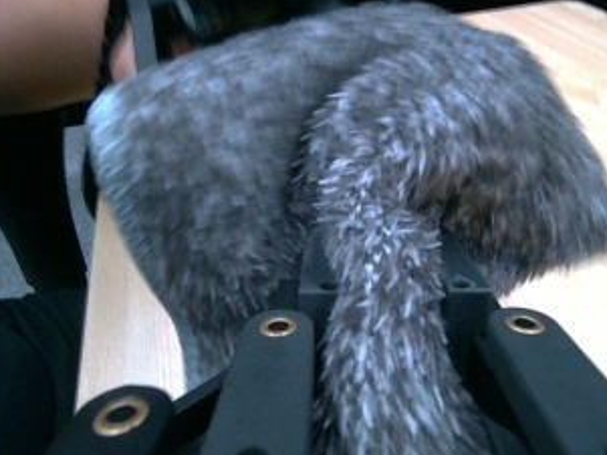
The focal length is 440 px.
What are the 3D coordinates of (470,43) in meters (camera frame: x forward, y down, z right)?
(0.084, -0.037, 0.033)

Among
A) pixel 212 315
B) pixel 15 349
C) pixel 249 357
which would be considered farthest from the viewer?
pixel 15 349

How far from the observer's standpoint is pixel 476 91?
0.080 m

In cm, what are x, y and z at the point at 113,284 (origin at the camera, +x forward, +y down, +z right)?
(25.8, 3.3, -10.7)

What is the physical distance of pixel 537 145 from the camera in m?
0.082

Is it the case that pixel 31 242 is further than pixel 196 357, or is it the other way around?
pixel 31 242

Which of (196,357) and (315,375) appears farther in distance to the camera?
(196,357)

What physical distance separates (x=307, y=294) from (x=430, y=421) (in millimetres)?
28

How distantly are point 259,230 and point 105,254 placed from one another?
0.224 meters

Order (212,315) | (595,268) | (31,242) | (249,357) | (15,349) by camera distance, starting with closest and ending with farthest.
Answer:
(249,357), (212,315), (595,268), (15,349), (31,242)

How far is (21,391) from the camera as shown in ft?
0.861

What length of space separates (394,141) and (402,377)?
0.040 m

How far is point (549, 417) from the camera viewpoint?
5.0 cm

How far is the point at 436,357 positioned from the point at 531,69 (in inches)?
2.40

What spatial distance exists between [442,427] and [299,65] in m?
0.065

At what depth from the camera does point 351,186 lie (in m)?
0.077

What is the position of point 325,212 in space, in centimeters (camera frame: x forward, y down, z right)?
(7.8, -0.3, 0.4)

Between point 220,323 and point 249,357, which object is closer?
point 249,357

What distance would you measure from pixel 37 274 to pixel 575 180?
21.41 inches

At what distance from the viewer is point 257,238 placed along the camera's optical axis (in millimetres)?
83

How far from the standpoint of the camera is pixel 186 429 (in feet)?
0.220

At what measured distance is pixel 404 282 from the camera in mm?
70

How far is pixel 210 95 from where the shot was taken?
0.261 feet
